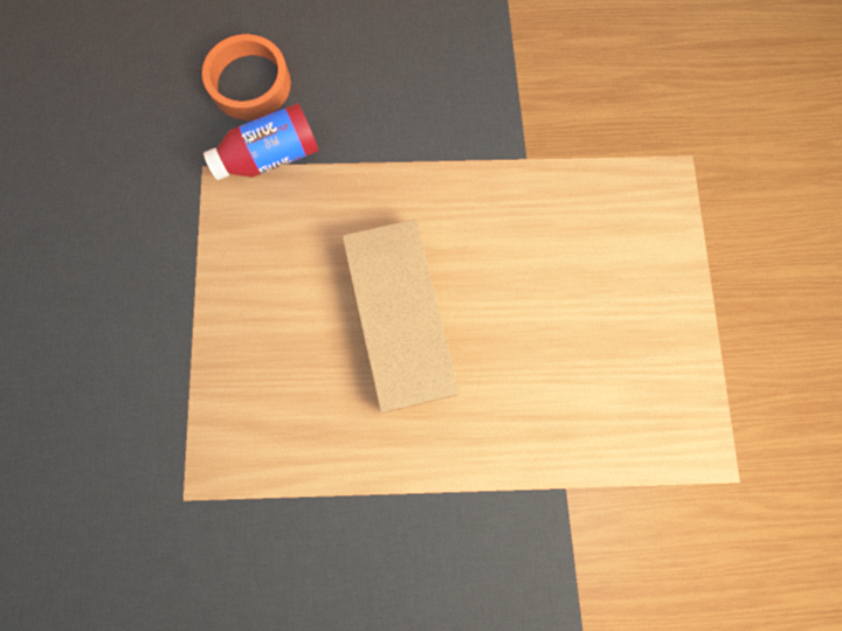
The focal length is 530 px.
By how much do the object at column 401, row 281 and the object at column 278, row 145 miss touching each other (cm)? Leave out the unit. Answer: 10.5
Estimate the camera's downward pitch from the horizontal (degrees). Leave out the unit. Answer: 78
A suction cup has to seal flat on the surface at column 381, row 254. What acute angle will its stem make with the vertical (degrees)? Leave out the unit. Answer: 0
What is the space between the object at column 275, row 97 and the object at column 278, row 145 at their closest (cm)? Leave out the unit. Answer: 2.3
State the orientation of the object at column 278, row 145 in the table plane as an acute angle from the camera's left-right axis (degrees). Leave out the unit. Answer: 25
